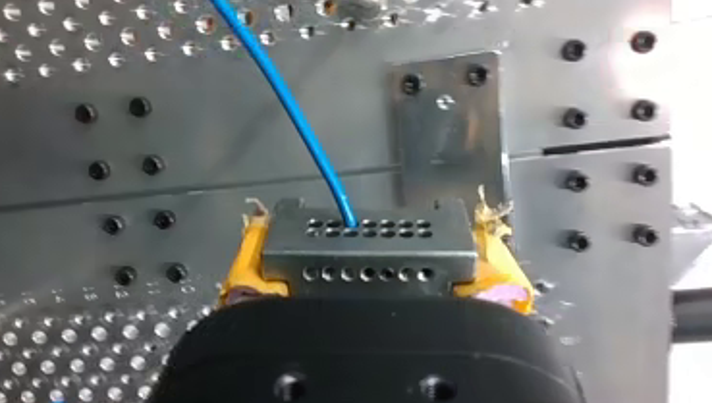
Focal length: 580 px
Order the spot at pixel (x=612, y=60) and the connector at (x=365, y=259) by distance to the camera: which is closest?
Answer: The connector at (x=365, y=259).
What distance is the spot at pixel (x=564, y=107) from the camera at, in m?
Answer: About 0.289 metres.
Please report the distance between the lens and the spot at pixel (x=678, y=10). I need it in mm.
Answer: About 277 millimetres.
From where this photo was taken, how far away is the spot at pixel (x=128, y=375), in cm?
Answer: About 34.8 centimetres.
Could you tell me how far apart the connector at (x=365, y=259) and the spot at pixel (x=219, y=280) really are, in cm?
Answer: About 22.8 centimetres.
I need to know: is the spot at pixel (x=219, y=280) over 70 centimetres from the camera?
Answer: No.
